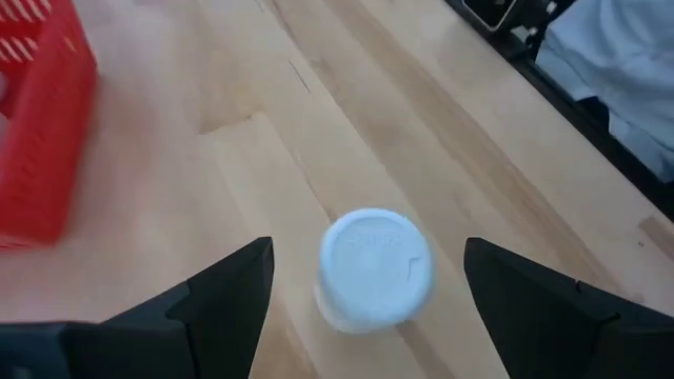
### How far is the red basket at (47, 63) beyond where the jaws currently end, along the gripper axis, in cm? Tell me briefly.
7.6 centimeters from the fingertips.

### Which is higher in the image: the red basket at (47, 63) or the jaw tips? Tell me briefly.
The red basket at (47, 63) is higher in the image.

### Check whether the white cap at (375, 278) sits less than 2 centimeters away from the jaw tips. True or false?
True

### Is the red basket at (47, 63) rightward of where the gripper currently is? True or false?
False

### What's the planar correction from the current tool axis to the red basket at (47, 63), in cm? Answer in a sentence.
You'd move 15.0 centimeters left and 5.8 centimeters up.

